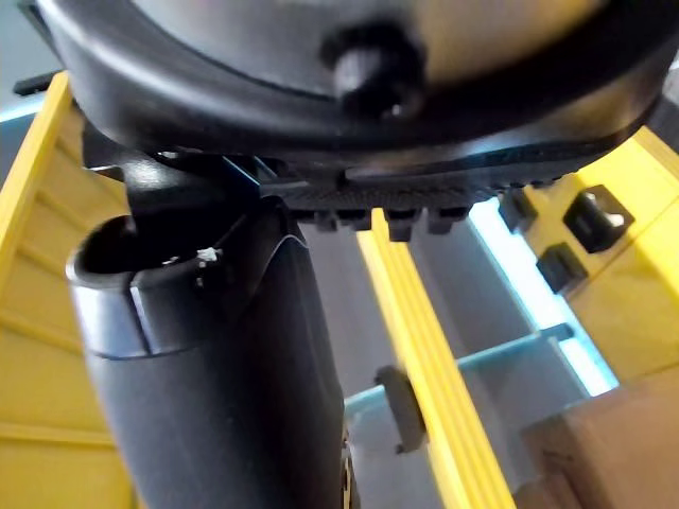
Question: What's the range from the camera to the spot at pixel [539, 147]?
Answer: about 6.1 cm

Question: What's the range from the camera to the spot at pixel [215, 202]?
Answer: about 6.5 cm

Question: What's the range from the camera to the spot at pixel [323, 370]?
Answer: about 8.8 cm

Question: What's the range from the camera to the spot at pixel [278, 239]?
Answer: about 7.1 cm

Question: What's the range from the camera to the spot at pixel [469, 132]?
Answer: about 5.4 cm

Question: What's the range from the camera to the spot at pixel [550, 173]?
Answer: about 7.0 cm

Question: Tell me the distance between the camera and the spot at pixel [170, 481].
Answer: about 5.9 cm

